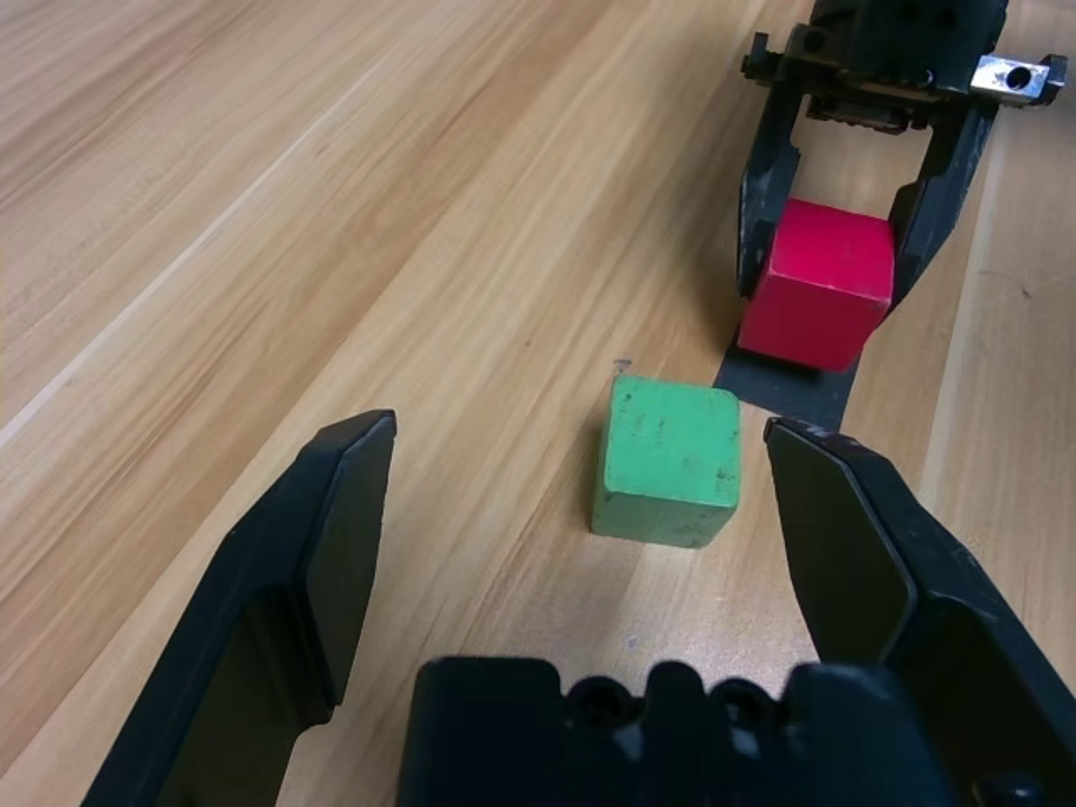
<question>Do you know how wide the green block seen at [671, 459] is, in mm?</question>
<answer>41 mm or so.</answer>
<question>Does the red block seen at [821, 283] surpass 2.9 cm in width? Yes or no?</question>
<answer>Yes.</answer>
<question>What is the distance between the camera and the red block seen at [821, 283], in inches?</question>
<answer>8.4 in from the camera.</answer>
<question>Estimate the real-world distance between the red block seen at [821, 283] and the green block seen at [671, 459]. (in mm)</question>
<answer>About 78 mm.</answer>
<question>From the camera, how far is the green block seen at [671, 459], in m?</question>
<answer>It's 0.196 m away.</answer>
